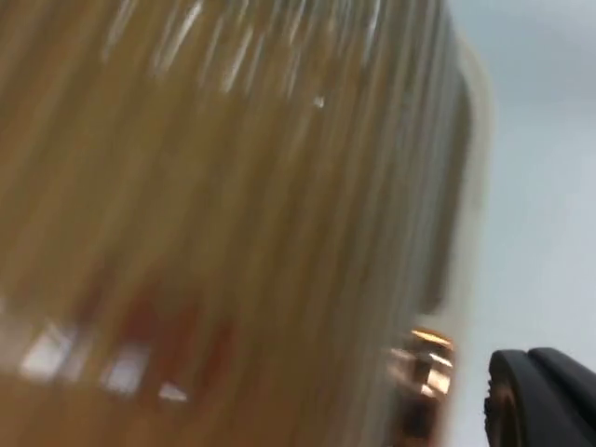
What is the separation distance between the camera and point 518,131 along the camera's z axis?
1.198 feet

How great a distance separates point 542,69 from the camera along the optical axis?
0.38m

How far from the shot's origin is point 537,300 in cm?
31.7

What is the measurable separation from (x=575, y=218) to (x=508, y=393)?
265 millimetres

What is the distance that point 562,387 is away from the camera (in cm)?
9.9

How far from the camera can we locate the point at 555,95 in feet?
1.23

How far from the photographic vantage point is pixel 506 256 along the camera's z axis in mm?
330

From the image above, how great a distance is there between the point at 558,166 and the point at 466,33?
0.12m

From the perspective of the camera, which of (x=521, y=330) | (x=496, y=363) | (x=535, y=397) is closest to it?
(x=535, y=397)

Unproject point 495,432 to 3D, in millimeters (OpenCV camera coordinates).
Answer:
(39, 40, 115)

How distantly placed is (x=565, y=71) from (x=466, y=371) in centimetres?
21.5

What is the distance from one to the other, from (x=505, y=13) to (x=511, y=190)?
144 mm

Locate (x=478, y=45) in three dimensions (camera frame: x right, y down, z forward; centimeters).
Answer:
(12.2, -13.0, 39.8)

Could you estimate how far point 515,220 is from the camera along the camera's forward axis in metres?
0.34

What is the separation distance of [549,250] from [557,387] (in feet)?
0.82

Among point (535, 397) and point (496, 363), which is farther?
point (496, 363)

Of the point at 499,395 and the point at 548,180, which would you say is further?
the point at 548,180

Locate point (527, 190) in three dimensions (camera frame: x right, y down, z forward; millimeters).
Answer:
(136, -26, 347)

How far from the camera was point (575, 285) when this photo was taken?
12.56 inches

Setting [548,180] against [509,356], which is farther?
[548,180]

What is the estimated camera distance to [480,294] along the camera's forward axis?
1.053 feet

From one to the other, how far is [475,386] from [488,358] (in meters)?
0.02

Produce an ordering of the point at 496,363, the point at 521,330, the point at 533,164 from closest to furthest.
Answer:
the point at 496,363
the point at 521,330
the point at 533,164
